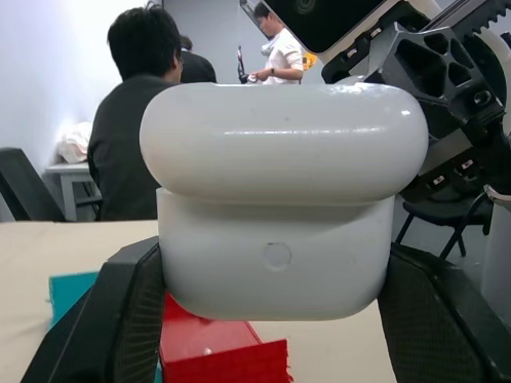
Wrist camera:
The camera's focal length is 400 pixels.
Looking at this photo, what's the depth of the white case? Approximately 8 cm.
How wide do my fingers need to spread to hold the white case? I'd put it at 5 cm.
